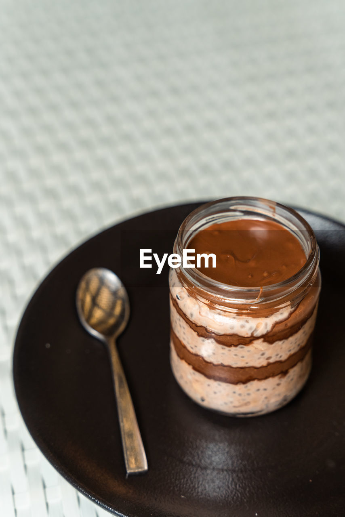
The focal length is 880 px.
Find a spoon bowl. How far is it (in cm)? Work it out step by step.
Pixel: (102, 303)
Endpoints: (95, 267), (109, 336)
Apparent size = √((109 − 95)² + (336 − 267)²) = 70 px
Actual size ≈ 3.5 cm
Depth = focal length × actual size ÷ apparent size = 880 × 3.5 ÷ 70 = 44.0 cm
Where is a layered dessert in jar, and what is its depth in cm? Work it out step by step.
Pixel: (243, 305)
Endpoints: (237, 415), (251, 198)
Apparent size = √((251 − 237)² + (415 − 198)²) = 217 px
Actual size ≈ 9.4 cm
Depth = focal length × actual size ÷ apparent size = 880 × 9.4 ÷ 217 = 38.1 cm
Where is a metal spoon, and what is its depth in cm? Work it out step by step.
Pixel: (107, 328)
Endpoints: (94, 267), (138, 471)
Apparent size = √((138 − 94)² + (471 − 267)²) = 209 px
Actual size ≈ 10.3 cm
Depth = focal length × actual size ÷ apparent size = 880 × 10.3 ÷ 209 = 43.4 cm
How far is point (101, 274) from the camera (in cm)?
44.6
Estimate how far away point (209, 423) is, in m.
0.40
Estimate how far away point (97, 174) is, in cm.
56.3
